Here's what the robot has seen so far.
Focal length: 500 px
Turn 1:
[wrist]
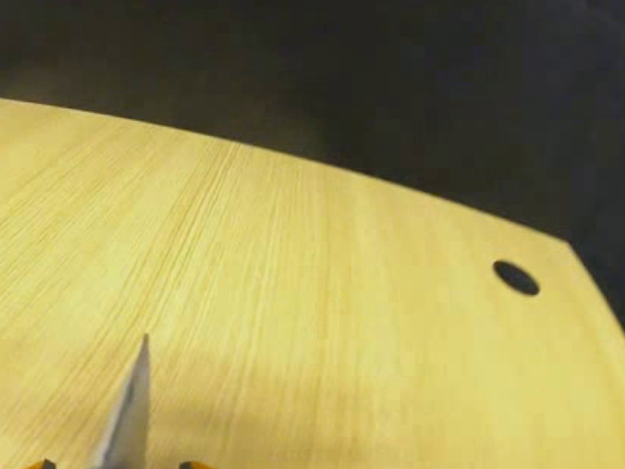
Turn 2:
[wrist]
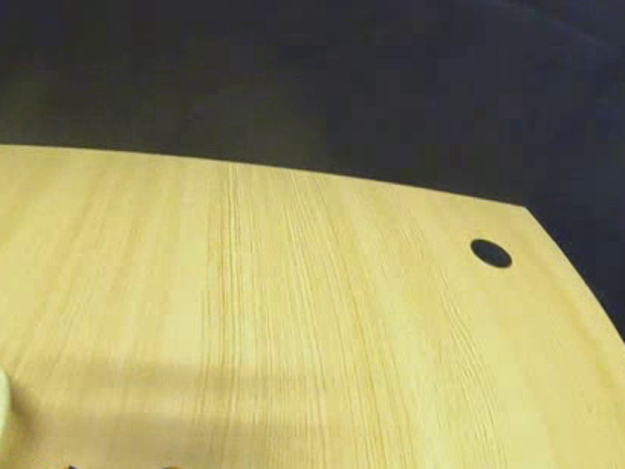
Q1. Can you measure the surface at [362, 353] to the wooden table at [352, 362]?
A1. approximately 15 millimetres

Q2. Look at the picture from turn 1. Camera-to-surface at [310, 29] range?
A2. approximately 461 millimetres

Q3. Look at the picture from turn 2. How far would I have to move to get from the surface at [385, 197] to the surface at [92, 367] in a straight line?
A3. approximately 433 millimetres

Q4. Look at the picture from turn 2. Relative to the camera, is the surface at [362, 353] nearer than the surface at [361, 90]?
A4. yes

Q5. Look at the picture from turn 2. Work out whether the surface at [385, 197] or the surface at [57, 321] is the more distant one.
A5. the surface at [385, 197]

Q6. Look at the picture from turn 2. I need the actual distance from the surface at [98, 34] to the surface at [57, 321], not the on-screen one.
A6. approximately 353 millimetres

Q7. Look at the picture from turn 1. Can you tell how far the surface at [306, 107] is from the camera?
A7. approximately 523 millimetres

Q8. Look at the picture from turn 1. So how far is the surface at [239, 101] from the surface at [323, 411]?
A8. approximately 392 millimetres

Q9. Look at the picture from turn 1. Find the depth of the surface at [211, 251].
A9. approximately 352 millimetres

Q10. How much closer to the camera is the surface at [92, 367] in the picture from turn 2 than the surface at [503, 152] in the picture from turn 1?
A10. 228 millimetres

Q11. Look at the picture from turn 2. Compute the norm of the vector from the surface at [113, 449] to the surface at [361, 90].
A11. approximately 477 millimetres

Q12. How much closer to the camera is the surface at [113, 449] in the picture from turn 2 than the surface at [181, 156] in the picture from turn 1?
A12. 233 millimetres

